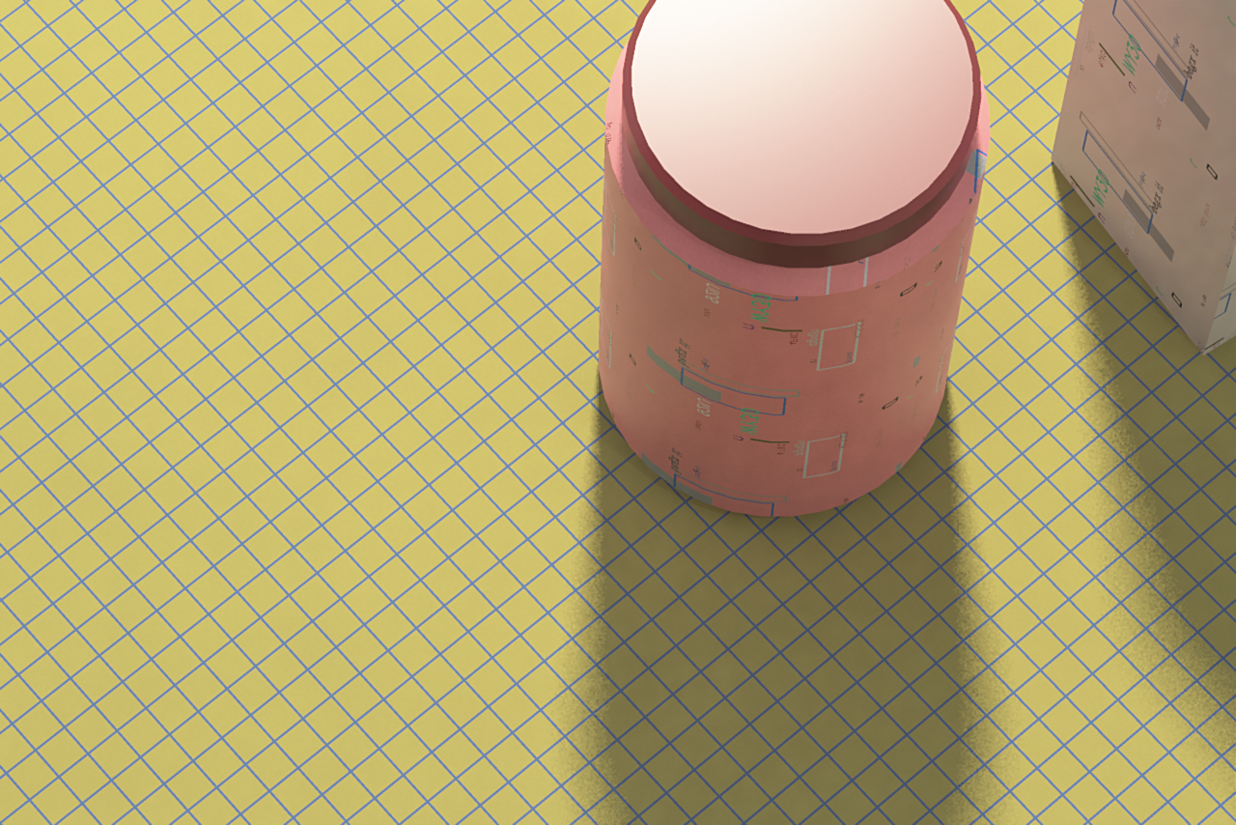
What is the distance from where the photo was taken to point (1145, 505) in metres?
1.218

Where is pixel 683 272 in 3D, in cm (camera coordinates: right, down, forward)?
(1.4, -3.1, 110.5)

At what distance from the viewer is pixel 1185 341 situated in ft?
4.055

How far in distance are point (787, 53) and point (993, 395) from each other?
0.160 m

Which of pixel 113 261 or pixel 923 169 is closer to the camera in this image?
pixel 923 169

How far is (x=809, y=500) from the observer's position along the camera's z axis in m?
1.202

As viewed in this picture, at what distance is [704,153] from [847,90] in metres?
0.035

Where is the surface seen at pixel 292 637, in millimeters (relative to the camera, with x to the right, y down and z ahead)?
(-77, 53, 1201)

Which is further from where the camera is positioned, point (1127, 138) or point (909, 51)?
point (1127, 138)

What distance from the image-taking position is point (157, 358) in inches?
48.41

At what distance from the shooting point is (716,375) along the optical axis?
114.2 cm

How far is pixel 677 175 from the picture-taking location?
1.085 metres

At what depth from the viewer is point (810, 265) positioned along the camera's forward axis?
1090 mm

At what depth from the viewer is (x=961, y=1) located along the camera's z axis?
4.178ft

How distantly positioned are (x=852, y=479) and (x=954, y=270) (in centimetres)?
8.4

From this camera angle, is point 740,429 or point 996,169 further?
point 996,169

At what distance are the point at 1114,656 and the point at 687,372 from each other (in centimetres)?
13.4
